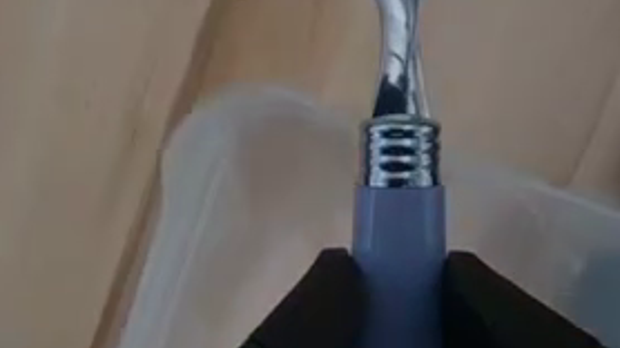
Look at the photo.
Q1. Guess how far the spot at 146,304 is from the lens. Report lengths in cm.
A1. approx. 24.9 cm

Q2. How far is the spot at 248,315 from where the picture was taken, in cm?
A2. approx. 25.2 cm

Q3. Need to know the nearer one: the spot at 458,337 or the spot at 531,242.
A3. the spot at 458,337

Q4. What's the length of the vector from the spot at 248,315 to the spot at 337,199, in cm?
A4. approx. 5.1 cm

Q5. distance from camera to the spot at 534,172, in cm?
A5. approx. 25.0 cm

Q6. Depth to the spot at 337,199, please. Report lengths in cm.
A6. approx. 24.6 cm

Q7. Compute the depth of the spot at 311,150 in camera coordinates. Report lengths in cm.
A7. approx. 24.4 cm

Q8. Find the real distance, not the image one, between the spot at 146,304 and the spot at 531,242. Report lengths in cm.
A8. approx. 13.6 cm

